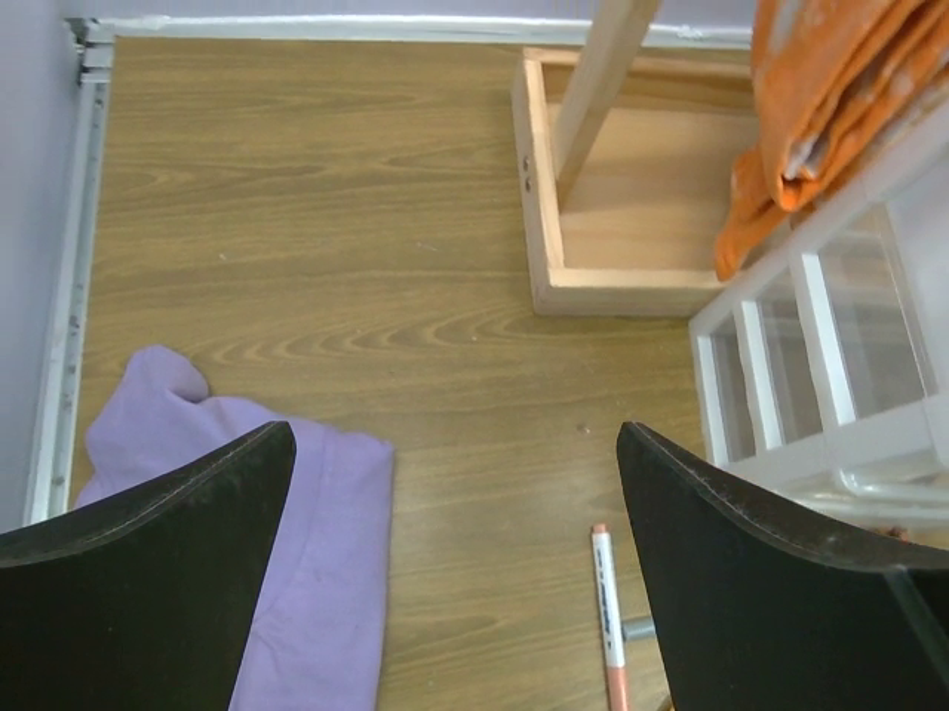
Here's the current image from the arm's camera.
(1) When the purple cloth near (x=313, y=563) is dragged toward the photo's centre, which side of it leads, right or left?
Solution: Right.
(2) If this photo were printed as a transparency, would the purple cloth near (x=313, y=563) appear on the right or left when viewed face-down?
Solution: Right.
